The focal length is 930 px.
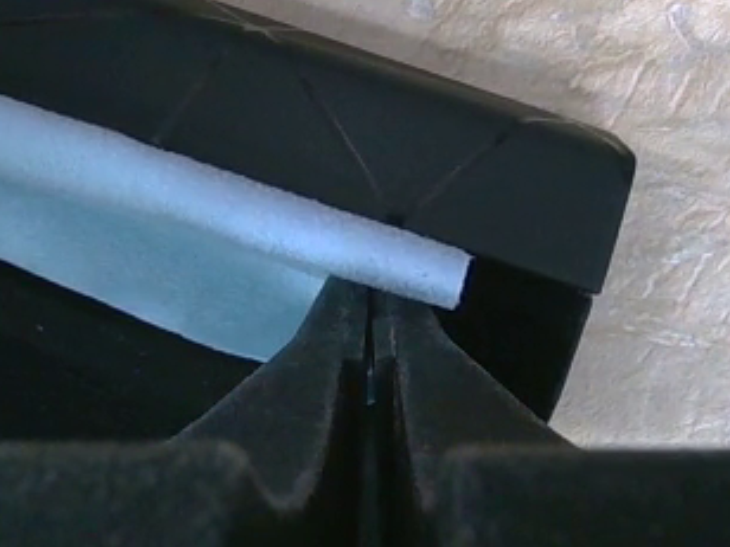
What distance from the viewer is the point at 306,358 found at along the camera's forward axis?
103mm

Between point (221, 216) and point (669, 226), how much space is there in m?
0.072

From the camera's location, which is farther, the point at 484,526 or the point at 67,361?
the point at 67,361

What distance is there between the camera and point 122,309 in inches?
5.96

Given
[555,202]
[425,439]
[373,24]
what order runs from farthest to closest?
[373,24]
[555,202]
[425,439]

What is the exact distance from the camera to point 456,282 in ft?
0.391

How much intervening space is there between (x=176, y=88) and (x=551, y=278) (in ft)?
0.179

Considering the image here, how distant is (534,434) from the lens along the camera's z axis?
86 mm

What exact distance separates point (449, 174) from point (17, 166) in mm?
59

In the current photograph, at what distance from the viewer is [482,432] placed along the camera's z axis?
0.084 meters

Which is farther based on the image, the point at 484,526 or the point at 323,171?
the point at 323,171

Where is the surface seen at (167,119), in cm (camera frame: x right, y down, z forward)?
(-2.6, -2.0, 12.0)

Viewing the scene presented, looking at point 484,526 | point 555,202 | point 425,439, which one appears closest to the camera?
point 484,526

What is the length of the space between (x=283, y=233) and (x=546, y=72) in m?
0.051

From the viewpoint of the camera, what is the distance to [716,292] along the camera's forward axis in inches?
5.90

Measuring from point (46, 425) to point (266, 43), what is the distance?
0.074 meters

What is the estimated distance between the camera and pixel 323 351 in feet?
0.344

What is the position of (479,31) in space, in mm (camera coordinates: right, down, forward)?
(18, -38, 142)

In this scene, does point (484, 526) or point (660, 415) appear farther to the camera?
point (660, 415)

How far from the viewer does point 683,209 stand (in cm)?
14.6

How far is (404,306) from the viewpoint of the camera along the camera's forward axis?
12.1cm

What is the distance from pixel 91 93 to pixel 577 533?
10.3 cm

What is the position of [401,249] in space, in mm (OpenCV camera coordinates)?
(5, -3, 119)
